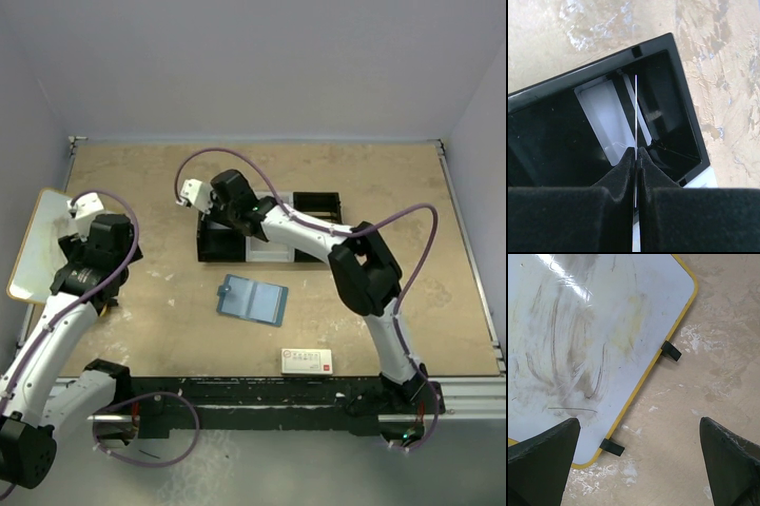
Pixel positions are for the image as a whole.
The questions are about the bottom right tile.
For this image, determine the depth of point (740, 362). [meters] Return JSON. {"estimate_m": 0.311}
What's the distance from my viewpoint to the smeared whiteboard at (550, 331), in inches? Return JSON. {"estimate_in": 9.7}
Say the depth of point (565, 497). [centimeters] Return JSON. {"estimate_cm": 30.8}
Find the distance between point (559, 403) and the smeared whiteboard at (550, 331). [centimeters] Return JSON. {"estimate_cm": 7.9}
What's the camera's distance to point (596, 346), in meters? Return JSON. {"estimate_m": 0.266}
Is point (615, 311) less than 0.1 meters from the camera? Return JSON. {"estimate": false}
